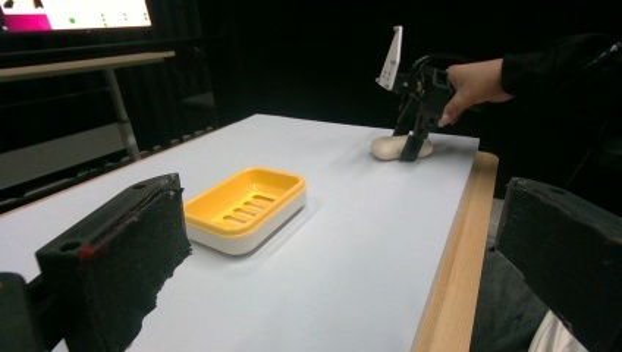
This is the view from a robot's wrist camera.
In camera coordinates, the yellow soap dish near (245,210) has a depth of 37.3 centimeters.
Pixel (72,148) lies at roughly 184.6 centimeters from the camera.
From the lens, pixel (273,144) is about 60.5 centimeters away.
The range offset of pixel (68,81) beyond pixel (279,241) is 153.1 centimeters.
